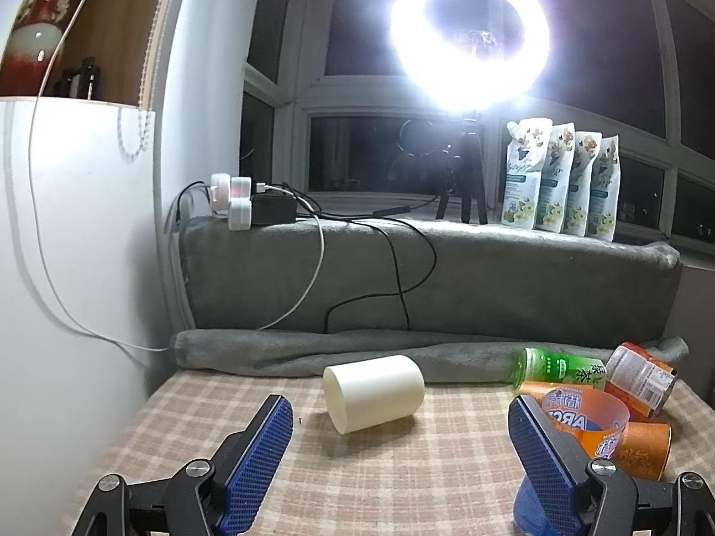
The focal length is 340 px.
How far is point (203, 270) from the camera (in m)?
0.45
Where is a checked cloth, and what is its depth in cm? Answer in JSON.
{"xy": [380, 494], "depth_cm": 28.0}
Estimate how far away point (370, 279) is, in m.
0.46
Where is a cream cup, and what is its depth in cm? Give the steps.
Pixel: (373, 393)
Edges: (368, 359), (381, 424)
Apparent span = sqrt((381 - 368)^2 + (424 - 359)^2) = 66 px
Actual span: about 7.1 cm
Depth = focal length * actual span / apparent span = 340 * 7.1 / 66 = 36.6 cm
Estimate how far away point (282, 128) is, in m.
1.01
